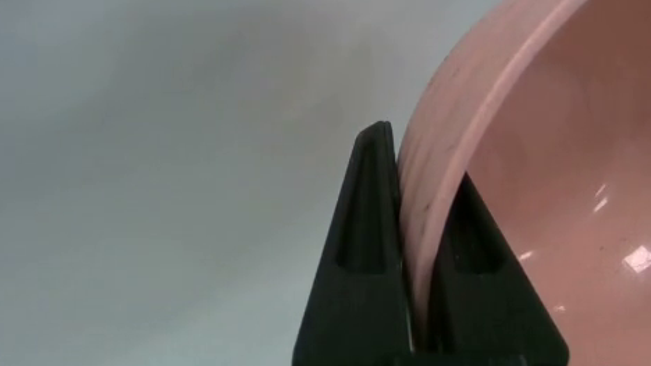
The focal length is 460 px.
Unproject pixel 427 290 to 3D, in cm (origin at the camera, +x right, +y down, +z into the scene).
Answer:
(1.8, 1.8, 7.7)

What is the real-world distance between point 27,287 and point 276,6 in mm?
128

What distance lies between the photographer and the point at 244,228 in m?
0.205

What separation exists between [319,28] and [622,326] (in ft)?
0.490

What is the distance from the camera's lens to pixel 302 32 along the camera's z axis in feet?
0.531

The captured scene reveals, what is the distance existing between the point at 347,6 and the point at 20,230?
131 millimetres

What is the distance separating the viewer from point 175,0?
0.136 meters

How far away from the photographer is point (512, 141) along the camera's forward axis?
13.9cm

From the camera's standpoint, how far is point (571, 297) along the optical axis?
0.504 feet

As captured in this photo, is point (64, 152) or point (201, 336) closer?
point (64, 152)

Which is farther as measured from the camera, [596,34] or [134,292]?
[134,292]

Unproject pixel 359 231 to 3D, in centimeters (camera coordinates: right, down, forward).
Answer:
(0.6, 0.9, 8.4)

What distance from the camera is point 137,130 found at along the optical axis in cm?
15.4

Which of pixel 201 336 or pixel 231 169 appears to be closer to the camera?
pixel 231 169

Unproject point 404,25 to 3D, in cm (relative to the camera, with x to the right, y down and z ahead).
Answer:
(3.2, -6.4, 18.3)

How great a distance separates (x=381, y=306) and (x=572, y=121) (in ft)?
0.358

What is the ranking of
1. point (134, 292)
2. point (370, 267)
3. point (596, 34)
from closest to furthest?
point (370, 267), point (596, 34), point (134, 292)

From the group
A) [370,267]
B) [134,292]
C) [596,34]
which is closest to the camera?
[370,267]

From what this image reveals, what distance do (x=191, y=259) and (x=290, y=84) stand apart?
0.086 metres

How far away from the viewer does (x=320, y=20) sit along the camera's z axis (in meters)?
0.163

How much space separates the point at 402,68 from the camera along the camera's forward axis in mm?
197

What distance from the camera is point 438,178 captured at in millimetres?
76
